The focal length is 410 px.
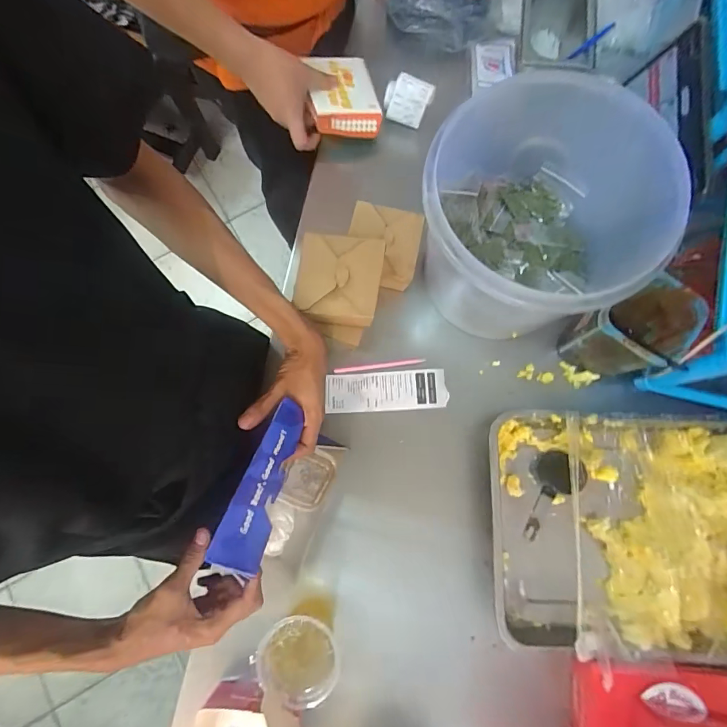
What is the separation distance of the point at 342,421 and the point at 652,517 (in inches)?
16.91

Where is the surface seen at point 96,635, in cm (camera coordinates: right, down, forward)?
(-24.4, 24.9, 37.8)

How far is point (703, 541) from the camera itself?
19.77 inches

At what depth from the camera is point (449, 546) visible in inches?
22.12

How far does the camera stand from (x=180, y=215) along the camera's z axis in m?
0.42

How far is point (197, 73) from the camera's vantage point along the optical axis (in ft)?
2.35

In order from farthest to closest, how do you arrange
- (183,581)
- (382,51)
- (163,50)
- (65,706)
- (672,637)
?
(65,706) → (382,51) → (163,50) → (672,637) → (183,581)

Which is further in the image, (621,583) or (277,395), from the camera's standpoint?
(621,583)

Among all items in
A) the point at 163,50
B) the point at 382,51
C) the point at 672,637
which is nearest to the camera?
the point at 672,637

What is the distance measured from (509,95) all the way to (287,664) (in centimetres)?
66.8

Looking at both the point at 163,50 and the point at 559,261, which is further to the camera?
the point at 163,50

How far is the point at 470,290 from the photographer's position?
0.49 m

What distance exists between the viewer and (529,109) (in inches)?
18.97

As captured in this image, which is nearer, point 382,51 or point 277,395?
point 277,395

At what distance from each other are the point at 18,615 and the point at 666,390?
0.76 m

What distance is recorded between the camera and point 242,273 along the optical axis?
1.499 ft

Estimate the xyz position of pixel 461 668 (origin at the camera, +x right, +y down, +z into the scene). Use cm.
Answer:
(12.8, 39.7, 53.8)

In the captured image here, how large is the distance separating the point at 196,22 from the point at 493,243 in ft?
1.52

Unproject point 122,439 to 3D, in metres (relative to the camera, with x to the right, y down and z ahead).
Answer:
(-0.240, 0.076, 0.411)

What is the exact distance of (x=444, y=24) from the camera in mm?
693

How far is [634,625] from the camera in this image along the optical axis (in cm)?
49.8

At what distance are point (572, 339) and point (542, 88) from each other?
12.18 inches

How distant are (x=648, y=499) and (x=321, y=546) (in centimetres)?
44.3
